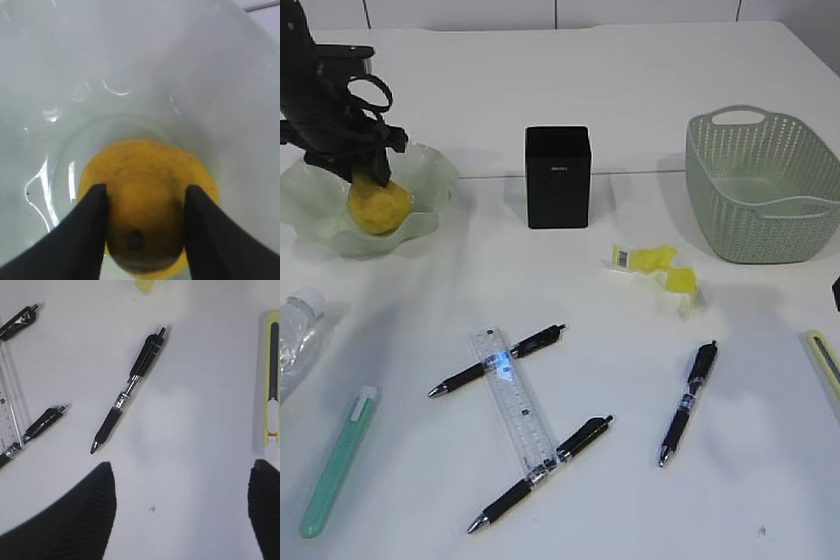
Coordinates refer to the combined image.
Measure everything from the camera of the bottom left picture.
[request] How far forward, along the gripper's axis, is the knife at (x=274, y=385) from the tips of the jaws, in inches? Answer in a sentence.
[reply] The axial distance from the jaws to the knife at (x=274, y=385) is 5.0 inches.
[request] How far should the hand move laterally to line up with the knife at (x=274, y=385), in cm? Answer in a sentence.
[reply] The left-right offset of the knife at (x=274, y=385) with respect to the end effector is 8.3 centimeters right.
